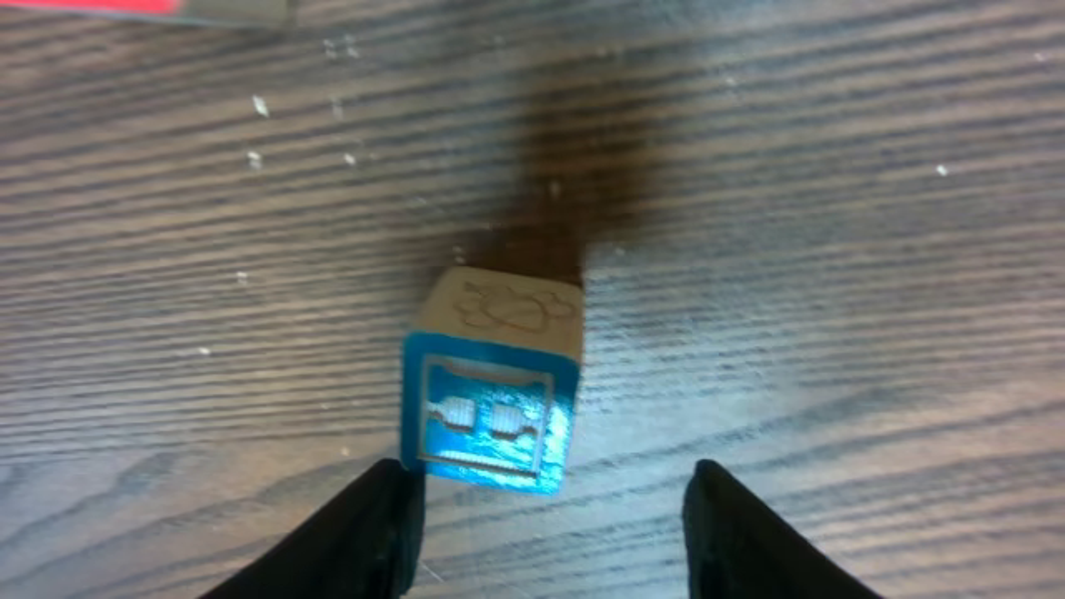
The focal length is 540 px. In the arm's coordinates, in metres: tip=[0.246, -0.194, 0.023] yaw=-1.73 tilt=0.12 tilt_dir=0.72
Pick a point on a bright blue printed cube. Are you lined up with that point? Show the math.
Bright blue printed cube: at (491, 400)
Spot straight below the gripper: (528, 491)
Offset right in the picture ~ -0.006 m
Offset up in the picture ~ 0.019 m
Picture right, in the arm's axes = (cos(yaw), sin(yaw)) = (cos(-1.73), sin(-1.73)) = (-0.159, -0.987)
Picture up, in the arm's axes = (-sin(yaw), cos(yaw)) = (0.987, -0.159)
Move = offset right * picture right + offset up * picture up = -0.006 * (-0.159, -0.987) + 0.019 * (0.987, -0.159) = (0.020, 0.003) m
Target = tip + move = (0.246, -0.194) + (0.020, 0.003) = (0.266, -0.191) m
Distance to move = sqrt(0.020**2 + 0.003**2) = 0.02022 m
Lined up (within 0.02 m)? 0.02022 >= 0.02, so no
